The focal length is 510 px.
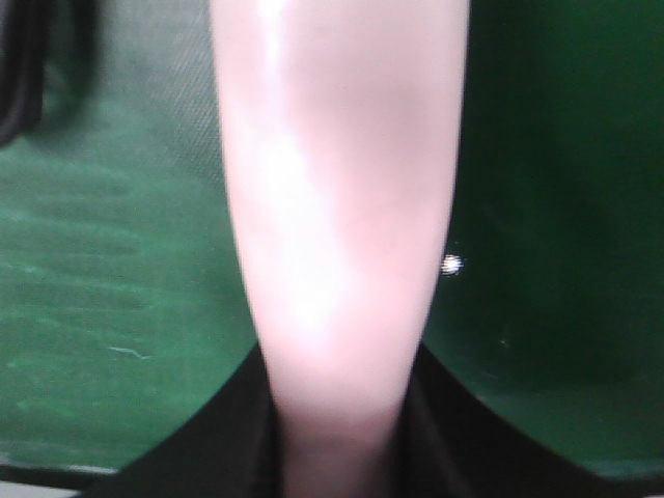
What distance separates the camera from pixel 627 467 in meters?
0.186

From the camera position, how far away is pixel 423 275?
88mm

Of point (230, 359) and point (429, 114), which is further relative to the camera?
point (230, 359)

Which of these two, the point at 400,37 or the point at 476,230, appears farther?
the point at 476,230

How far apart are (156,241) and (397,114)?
0.389 ft

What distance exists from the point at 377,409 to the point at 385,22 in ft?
0.221

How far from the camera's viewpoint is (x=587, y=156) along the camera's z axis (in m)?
0.147

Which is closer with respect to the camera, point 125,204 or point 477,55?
point 477,55

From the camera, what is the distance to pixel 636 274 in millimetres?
159

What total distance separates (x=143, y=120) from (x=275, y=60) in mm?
97

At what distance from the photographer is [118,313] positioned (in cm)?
18.2

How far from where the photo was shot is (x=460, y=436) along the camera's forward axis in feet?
0.240

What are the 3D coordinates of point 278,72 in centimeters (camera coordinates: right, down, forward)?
(-0.8, -2.3, 7.3)

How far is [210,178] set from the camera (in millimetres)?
160

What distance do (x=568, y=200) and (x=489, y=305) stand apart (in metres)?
0.041

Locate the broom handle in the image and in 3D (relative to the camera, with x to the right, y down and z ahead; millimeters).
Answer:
[342,208], at (1, -4, 78)

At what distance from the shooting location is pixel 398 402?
93 millimetres

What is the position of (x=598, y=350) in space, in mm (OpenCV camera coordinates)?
(87, 39, 170)
